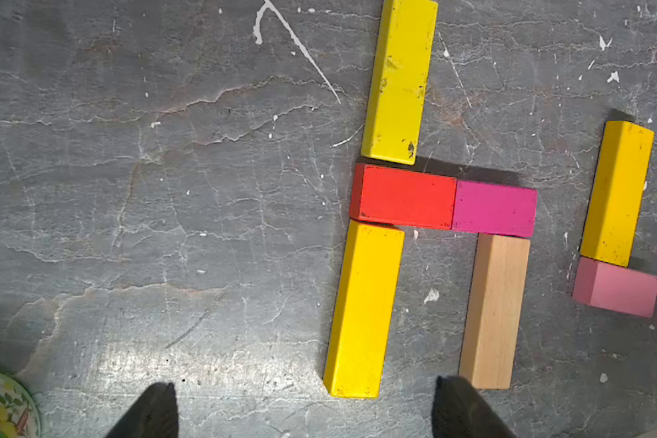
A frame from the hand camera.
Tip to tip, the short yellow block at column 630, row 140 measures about 9 cm.
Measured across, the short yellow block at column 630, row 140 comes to 3 cm.
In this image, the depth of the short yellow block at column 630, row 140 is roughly 30 cm.
